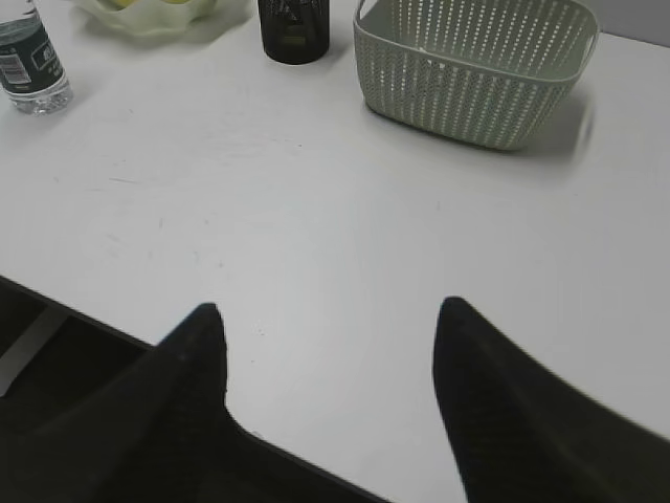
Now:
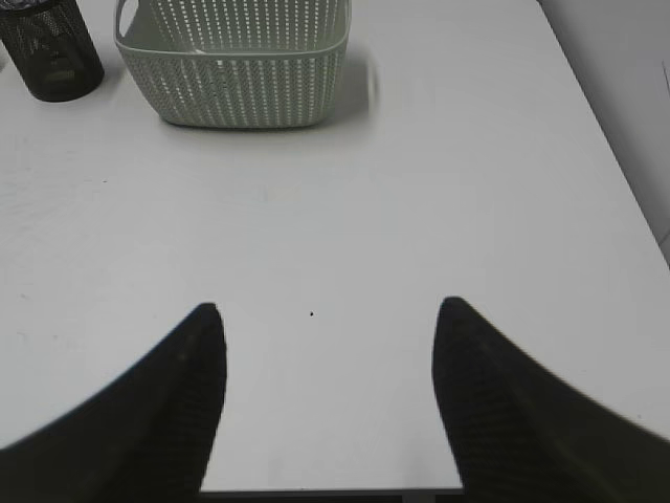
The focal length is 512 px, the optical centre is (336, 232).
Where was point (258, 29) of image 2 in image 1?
[484, 42]
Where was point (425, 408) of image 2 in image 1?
hidden
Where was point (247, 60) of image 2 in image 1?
[469, 70]
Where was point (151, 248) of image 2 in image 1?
[319, 218]
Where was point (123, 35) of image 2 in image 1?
[361, 16]
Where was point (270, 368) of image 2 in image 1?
[390, 371]
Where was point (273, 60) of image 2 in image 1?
[495, 77]
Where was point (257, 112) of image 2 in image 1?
[457, 122]
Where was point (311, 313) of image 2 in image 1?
hidden
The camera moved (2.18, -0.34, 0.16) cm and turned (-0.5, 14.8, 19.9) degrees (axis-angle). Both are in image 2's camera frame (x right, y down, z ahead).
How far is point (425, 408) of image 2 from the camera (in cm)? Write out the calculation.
In image 1: hidden, so can't triangulate
Depth ≈ 33.4 cm
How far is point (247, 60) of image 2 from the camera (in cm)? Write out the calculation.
In image 1: (469, 70)
Lens distortion: small
Without the rotation = (469, 70) rotated by (0.5, -14.8, -19.9) degrees = (274, 56)
Parallax in x = 274 - 247 = 27 px
Pixels from centre = 274 - 336 = -62 px
Depth = (focal length · move right - pixels from centre · move ahead) / parallax = (512 · 2.18 - (-62) · 0.16) / 27 = (1116.16 - (-9.92)) / 27 = 1126.08 / 27 = 41.7 cm
